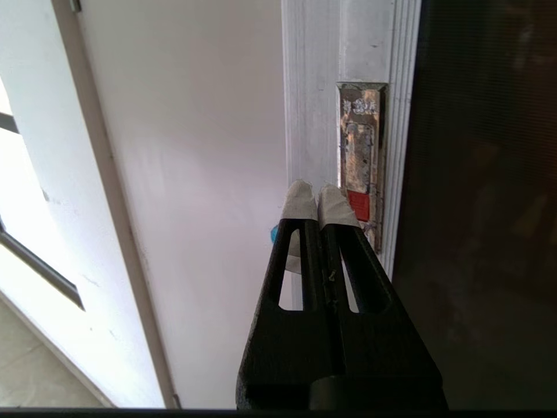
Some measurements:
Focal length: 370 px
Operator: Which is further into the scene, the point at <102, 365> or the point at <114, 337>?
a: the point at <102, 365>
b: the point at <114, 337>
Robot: a: the point at <102, 365>
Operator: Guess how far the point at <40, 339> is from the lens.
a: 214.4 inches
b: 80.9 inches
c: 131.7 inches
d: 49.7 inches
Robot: b: 80.9 inches
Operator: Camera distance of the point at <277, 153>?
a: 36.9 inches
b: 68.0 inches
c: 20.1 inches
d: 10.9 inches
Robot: c: 20.1 inches
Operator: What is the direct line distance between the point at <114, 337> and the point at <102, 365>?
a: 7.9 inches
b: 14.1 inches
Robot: b: 14.1 inches
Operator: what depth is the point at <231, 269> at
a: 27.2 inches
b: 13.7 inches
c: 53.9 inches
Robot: a: 27.2 inches
